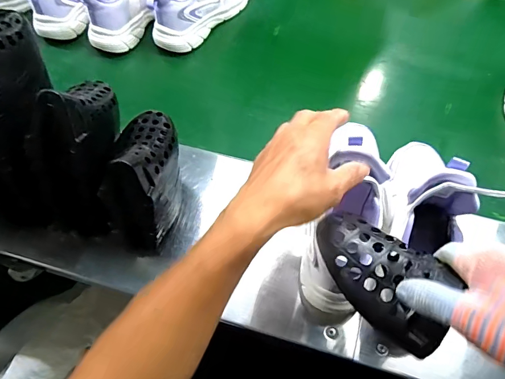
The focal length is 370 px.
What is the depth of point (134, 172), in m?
0.427
